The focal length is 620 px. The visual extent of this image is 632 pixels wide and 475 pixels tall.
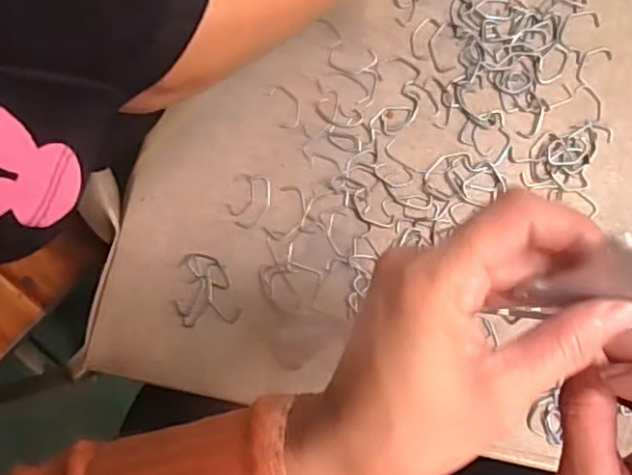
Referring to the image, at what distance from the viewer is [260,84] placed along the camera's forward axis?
43.1 cm

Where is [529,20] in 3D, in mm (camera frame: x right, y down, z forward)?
(160, -162, 447)

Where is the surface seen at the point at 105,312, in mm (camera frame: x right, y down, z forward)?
(-134, 48, 420)

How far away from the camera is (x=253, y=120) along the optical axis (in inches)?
16.96

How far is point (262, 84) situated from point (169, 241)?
0.408 feet

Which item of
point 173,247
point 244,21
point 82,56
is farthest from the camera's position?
point 173,247

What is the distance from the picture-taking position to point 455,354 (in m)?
0.19

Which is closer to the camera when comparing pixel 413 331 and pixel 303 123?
pixel 413 331

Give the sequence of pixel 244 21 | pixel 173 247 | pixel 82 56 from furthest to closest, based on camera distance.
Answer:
pixel 173 247
pixel 244 21
pixel 82 56

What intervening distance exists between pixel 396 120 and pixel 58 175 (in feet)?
0.93

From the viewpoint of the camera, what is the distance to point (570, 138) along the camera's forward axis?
0.44m

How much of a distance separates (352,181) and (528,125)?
0.14m

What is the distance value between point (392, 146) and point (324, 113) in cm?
5.3

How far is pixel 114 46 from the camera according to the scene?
0.605 ft

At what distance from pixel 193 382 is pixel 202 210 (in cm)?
11.5

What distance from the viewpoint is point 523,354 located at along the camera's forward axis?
193 mm

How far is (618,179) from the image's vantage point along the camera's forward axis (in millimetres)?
444

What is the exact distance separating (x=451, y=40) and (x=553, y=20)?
0.08 m

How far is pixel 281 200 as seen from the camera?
0.43 metres

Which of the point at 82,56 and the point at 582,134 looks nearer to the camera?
the point at 82,56

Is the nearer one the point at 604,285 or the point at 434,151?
the point at 604,285

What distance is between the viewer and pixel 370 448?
7.66 inches

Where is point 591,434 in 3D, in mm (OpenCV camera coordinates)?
(100, 71, 216)
